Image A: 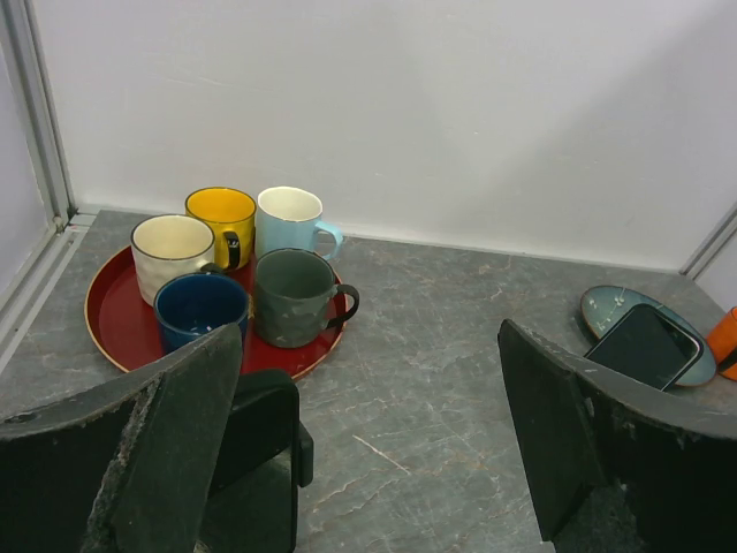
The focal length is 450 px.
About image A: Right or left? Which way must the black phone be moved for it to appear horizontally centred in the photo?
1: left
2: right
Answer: 1
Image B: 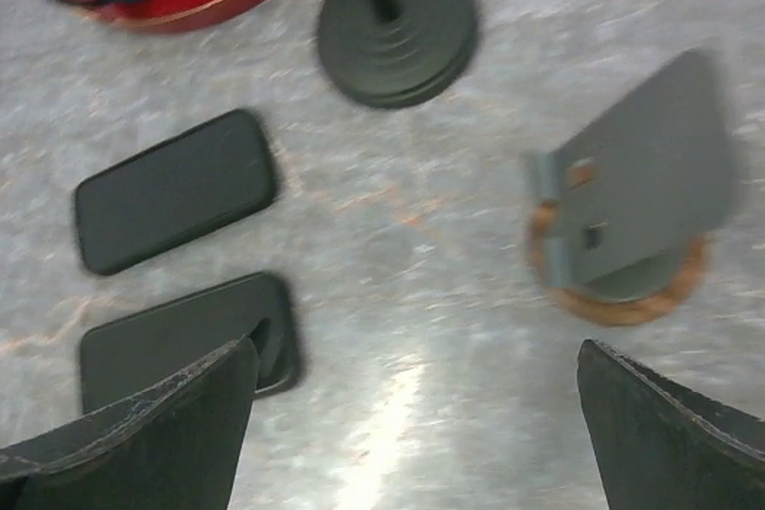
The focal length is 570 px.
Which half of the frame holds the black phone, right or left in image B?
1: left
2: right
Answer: 1
